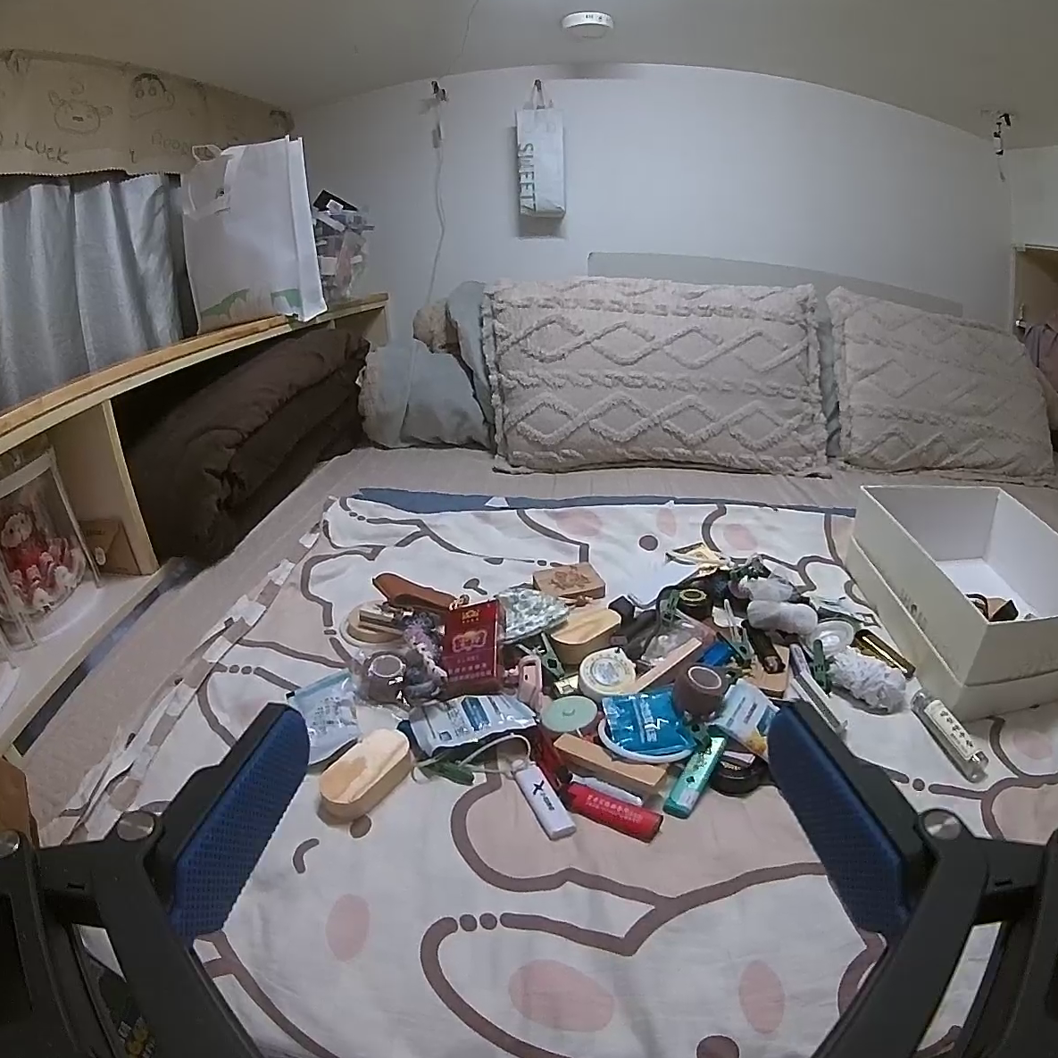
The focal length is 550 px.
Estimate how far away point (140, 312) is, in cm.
80.4
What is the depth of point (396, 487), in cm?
93.1
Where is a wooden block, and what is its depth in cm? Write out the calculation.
Pixel: (576, 580)
Opposite edges: (534, 584), (603, 580)
Span in pixels = √((603 − 534)² + (584 − 580)²) = 69 px
Physical span ≈ 8.0 cm
Depth = focal length × physical span / span in pixels = 550 × 8.0 / 69 = 63.8 cm
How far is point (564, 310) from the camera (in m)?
0.952
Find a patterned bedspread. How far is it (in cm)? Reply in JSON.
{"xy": [432, 947], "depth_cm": 26.6}
